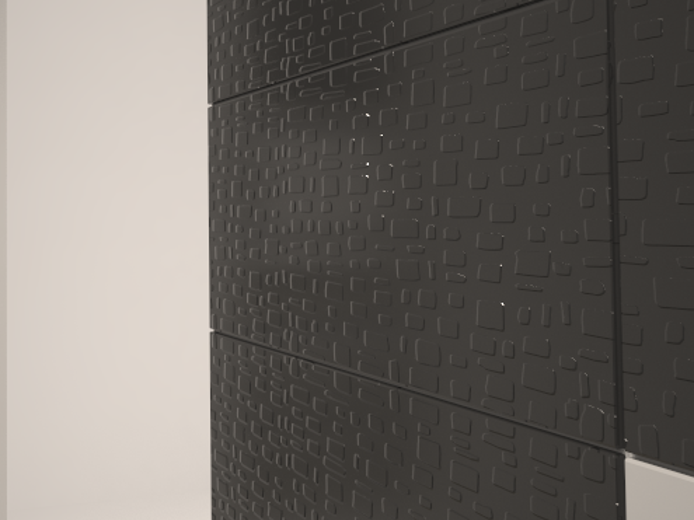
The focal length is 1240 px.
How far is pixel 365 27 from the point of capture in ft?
3.53

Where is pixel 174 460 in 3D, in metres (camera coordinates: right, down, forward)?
(-0.79, 0.91, 5.84)

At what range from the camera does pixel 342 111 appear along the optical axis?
3.70 ft

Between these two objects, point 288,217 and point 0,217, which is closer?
point 288,217

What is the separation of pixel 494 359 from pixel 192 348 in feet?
16.6

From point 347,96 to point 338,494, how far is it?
365 millimetres

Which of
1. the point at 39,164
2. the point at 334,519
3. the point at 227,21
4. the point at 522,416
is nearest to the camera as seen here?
the point at 522,416

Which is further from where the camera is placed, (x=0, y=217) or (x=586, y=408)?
(x=0, y=217)

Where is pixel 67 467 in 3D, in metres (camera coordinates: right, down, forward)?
(-1.24, 0.91, 5.66)

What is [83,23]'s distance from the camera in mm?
5609

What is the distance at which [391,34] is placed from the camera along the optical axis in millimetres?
1022

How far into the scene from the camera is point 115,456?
5735 millimetres

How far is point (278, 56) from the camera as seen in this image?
1.29m

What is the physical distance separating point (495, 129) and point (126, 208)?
4.98 meters

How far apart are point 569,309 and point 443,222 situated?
0.61 ft

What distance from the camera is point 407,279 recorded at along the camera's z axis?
1009 mm

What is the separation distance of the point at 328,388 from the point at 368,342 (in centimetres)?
11

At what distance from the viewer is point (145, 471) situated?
579 cm

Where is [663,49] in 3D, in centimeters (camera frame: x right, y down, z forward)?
(18, -12, 68)

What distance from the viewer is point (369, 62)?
3.50 feet

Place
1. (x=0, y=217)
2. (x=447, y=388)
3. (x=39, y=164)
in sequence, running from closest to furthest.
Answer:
1. (x=447, y=388)
2. (x=0, y=217)
3. (x=39, y=164)

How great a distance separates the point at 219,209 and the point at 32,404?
431cm

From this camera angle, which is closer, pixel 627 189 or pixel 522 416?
pixel 627 189
